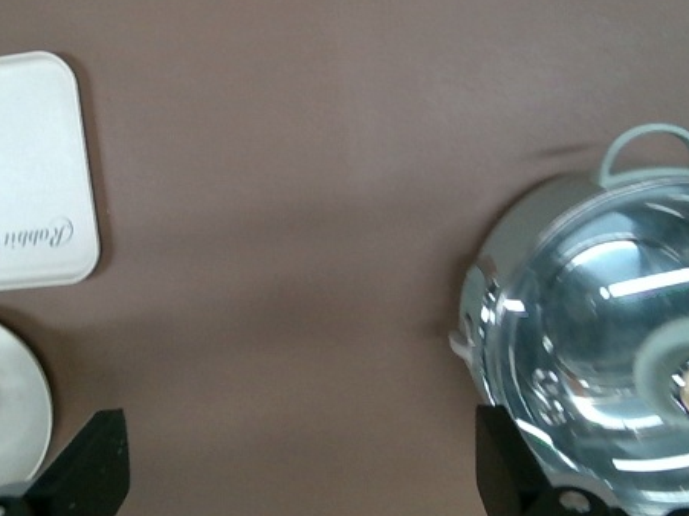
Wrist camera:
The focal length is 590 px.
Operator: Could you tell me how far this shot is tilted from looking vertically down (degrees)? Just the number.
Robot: 12
